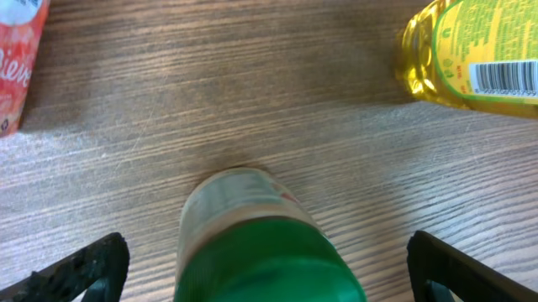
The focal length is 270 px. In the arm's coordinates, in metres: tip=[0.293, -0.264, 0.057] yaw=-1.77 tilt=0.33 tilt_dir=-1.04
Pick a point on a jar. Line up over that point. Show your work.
Jar: pixel (269, 247)
Spot straight below the gripper: (266, 247)
Error right in the picture ≈ -0.001 m
Error up in the picture ≈ 0.007 m
Picture right, in the arm's axes = (cos(yaw), sin(yaw)) = (cos(-1.77), sin(-1.77)) = (-0.198, -0.980)
Picture up, in the arm's axes = (-sin(yaw), cos(yaw)) = (0.980, -0.198)
Move = error right * picture right + error up * picture up = -0.001 * (-0.198, -0.980) + 0.007 * (0.980, -0.198) = (0.007, 0.000) m
Goal = tip + move = (0.293, -0.264) + (0.007, 0.000) = (0.300, -0.264) m
Length of the move = sqrt(0.007^2 + 0.000^2) = 0.007 m
Lined up before moving (within 0.02 m)? 0.007 < 0.02, so yes
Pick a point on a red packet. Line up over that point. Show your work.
Red packet: pixel (17, 58)
Spot straight below the gripper: (266, 247)
Error right in the picture ≈ -0.086 m
Error up in the picture ≈ 0.064 m
Picture right, in the arm's axes = (cos(yaw), sin(yaw)) = (cos(-1.77), sin(-1.77)) = (-0.198, -0.980)
Picture up, in the arm's axes = (-sin(yaw), cos(yaw)) = (0.980, -0.198)
Move = error right * picture right + error up * picture up = -0.086 * (-0.198, -0.980) + 0.064 * (0.980, -0.198) = (0.080, 0.072) m
Goal = tip + move = (0.293, -0.264) + (0.080, 0.072) = (0.373, -0.192) m
Length of the move = sqrt(0.080^2 + 0.072^2) = 0.108 m
Lined up before moving (within 0.02 m)? 0.108 >= 0.02, so no
